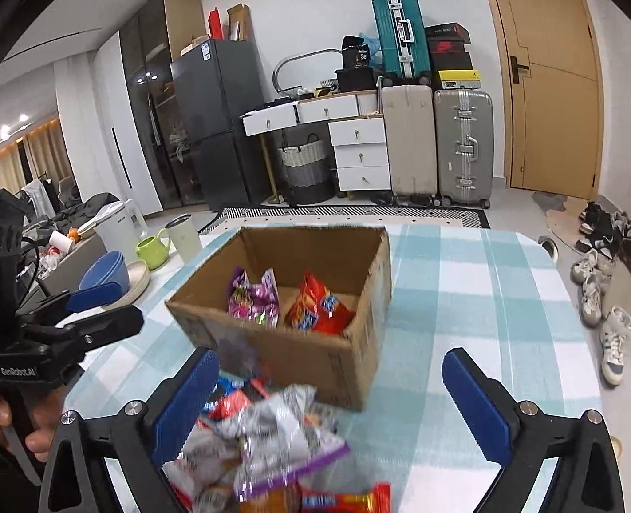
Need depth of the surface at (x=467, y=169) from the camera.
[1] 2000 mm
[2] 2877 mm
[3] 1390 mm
3
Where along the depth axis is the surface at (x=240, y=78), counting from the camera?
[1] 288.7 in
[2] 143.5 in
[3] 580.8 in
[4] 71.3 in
4
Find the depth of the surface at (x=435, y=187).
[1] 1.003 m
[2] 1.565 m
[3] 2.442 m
2
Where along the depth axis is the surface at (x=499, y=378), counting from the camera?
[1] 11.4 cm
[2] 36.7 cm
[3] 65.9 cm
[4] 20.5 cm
4
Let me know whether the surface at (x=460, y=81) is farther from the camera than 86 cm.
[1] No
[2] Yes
2
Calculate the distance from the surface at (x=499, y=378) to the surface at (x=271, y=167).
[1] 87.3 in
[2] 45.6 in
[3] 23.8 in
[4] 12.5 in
1
